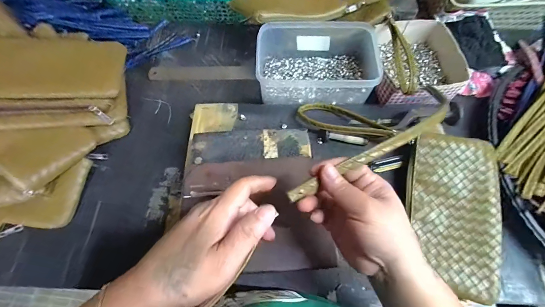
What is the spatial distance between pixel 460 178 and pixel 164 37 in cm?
56.7

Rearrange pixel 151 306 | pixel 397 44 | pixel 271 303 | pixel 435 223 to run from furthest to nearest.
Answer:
1. pixel 397 44
2. pixel 435 223
3. pixel 271 303
4. pixel 151 306

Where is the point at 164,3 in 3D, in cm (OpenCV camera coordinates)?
(-22.3, -30.9, 54.0)

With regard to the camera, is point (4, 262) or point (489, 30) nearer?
point (4, 262)

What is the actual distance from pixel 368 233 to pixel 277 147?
0.620 ft

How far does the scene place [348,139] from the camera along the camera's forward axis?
0.403 meters

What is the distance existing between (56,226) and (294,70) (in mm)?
451

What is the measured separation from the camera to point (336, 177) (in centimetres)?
22.8

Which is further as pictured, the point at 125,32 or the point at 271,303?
the point at 125,32

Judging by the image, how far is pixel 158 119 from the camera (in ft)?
1.493

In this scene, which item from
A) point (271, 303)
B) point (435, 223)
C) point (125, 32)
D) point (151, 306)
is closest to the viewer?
point (151, 306)

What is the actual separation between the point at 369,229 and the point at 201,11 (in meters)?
0.522

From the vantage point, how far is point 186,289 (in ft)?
0.555

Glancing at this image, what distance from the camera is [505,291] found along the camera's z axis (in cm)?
34.6

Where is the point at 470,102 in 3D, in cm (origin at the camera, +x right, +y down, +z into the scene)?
(35.3, -9.1, 46.7)

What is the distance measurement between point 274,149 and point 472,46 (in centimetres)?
44.9

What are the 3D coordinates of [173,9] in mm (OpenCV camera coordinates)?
(-205, -297, 540)

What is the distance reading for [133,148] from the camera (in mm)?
433

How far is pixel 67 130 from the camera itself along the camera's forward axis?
1.255 feet

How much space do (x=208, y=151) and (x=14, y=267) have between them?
314 millimetres

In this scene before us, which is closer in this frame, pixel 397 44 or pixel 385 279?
pixel 385 279

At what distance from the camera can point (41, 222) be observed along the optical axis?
1.230 feet

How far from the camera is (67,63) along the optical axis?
1.414 feet
